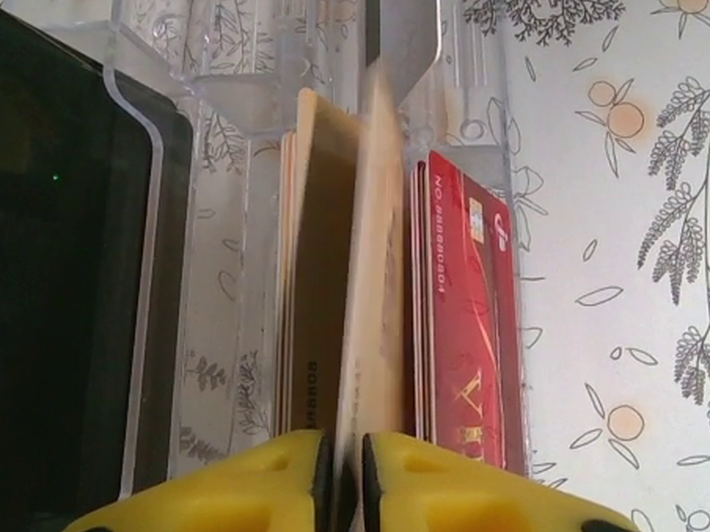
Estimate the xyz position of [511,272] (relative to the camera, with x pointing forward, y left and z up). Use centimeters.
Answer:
(17.5, -4.4, -0.2)

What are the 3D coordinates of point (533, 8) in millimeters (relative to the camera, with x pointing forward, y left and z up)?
(200, -59, 86)

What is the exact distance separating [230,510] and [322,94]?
0.157 metres

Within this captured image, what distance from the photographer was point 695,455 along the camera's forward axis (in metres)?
0.166

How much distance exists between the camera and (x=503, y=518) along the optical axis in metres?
0.072

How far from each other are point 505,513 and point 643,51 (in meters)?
0.171

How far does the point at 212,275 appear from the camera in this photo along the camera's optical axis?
0.195 metres

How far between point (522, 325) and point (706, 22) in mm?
113

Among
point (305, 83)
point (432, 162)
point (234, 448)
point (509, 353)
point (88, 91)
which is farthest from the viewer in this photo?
point (305, 83)

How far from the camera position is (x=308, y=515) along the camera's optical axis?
0.068m

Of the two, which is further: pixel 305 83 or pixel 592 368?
pixel 305 83

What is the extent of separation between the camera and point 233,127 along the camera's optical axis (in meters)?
0.205

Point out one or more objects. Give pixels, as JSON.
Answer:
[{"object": "orange-gold credit card", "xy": [377, 251]}]

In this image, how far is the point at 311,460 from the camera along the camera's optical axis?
81mm

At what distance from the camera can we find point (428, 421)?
0.123m

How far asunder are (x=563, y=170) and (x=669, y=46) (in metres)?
0.054

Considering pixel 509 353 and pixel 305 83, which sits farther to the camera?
pixel 305 83

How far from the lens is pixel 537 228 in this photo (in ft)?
0.605
